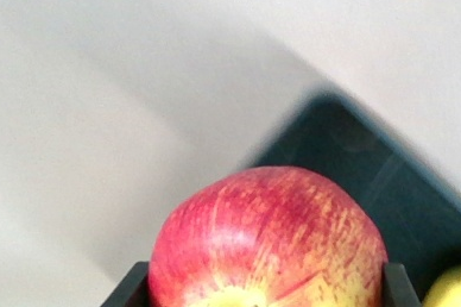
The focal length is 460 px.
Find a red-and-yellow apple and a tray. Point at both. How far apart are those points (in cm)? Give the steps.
Red-and-yellow apple: pixel (264, 283), depth ≈ 12.2 cm
Tray: pixel (389, 176), depth ≈ 33.4 cm
Gap in the image plane ≈ 7.5 cm
Depth gap = 33.4 - 12.2 = 21.2 cm
Straight-line distance = √(gap in the image plane² + depth gap²) = √(7.5² + 21.2²) = 22.5 cm
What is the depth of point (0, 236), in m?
0.412
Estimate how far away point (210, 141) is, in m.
0.358
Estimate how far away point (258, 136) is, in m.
0.350
